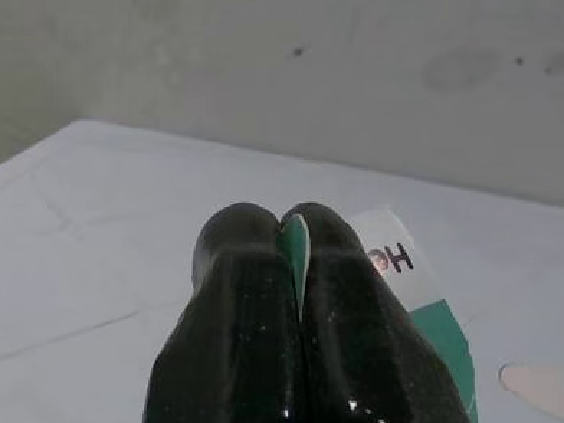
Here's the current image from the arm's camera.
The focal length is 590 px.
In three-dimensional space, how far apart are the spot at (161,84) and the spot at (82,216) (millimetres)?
322 millimeters

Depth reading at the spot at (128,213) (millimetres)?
424 millimeters

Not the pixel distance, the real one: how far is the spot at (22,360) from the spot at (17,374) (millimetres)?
10 millimeters

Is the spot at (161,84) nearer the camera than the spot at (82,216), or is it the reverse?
the spot at (82,216)

